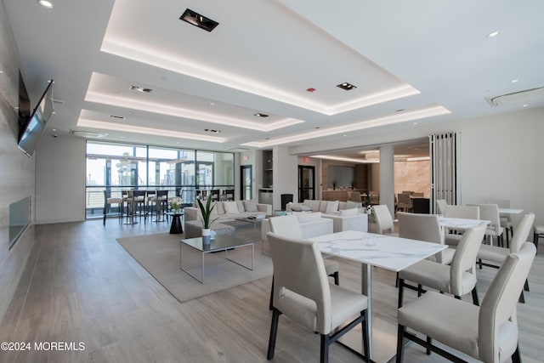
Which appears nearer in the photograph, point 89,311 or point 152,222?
point 89,311

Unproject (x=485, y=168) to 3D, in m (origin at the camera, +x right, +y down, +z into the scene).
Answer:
(4.95, -0.29, 5.93)

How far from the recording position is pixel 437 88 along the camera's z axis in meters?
4.17

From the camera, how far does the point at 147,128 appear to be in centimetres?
786

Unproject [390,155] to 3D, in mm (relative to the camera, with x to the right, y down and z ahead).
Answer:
(3791, -842, 8195)

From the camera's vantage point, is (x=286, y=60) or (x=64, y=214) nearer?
(x=286, y=60)

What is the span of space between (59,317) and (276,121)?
6.12 m

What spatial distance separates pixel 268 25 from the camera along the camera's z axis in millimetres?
2822

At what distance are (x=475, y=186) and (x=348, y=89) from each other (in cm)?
409

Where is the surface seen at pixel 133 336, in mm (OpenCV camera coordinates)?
(-1220, 1366, 2264)

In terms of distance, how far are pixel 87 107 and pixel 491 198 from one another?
8928 millimetres

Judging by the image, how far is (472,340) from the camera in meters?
1.38

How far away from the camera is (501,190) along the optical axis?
18.9ft

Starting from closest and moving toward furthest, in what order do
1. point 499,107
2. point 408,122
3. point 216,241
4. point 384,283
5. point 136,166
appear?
point 384,283 → point 216,241 → point 499,107 → point 408,122 → point 136,166

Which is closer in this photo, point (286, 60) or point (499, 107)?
point (286, 60)

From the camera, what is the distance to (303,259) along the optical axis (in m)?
1.64

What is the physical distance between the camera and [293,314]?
5.87 feet

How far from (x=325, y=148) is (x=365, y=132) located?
6.72 feet

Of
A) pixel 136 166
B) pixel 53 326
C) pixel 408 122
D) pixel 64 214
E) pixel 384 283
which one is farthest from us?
pixel 136 166

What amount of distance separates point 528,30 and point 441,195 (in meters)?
4.67

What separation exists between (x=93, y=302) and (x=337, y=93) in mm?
4940

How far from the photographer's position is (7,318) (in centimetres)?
254

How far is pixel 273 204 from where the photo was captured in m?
10.5
